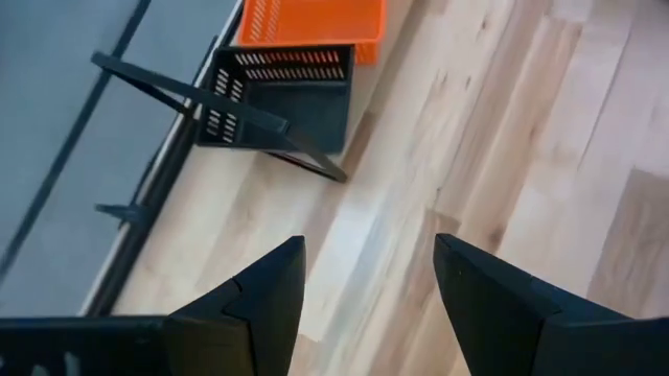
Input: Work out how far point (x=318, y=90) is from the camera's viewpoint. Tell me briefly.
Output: From the viewpoint of this photo, point (x=318, y=90) is 38.8 cm away.
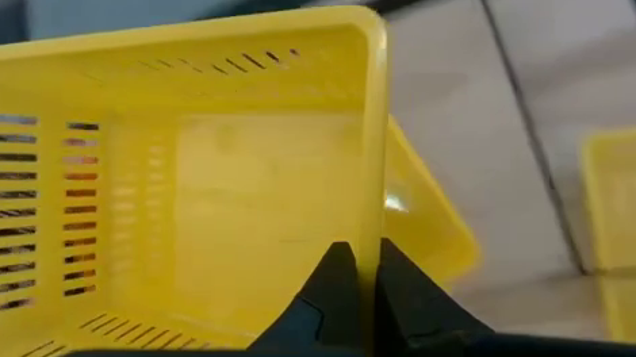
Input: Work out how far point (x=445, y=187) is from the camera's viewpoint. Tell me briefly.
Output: From the viewpoint of this photo, point (x=445, y=187) is 29.4 cm away.
